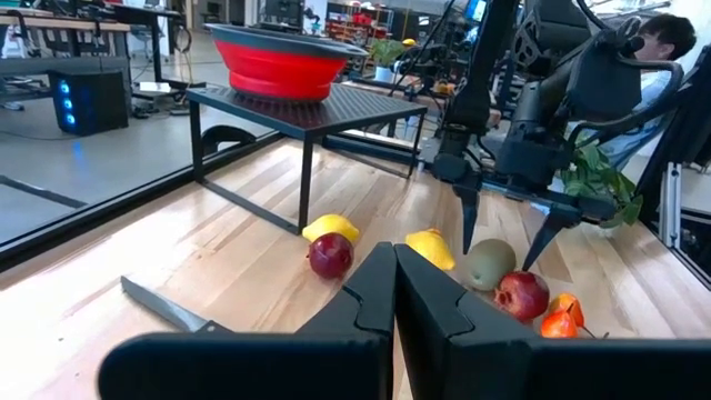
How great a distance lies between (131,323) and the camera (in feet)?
0.96

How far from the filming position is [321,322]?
0.06m

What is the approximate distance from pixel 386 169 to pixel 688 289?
0.50 meters

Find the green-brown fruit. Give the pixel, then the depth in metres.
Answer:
(488, 265), 0.388 metres

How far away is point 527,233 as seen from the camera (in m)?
0.56

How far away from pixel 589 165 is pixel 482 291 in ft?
1.01

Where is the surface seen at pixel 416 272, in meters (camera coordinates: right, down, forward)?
(0.013, 0.016, 0.083)

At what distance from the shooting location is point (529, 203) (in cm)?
67.4

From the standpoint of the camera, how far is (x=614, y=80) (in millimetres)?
312

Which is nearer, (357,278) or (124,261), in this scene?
(357,278)

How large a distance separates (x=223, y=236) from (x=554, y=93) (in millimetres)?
391

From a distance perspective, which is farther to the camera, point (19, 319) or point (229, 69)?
point (229, 69)

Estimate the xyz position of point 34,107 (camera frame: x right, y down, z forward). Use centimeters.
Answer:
(-338.1, -100.5, 372.5)

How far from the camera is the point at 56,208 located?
2.10 meters

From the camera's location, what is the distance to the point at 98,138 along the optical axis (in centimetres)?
318.2

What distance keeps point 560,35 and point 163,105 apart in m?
4.40

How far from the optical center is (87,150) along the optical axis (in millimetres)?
2919
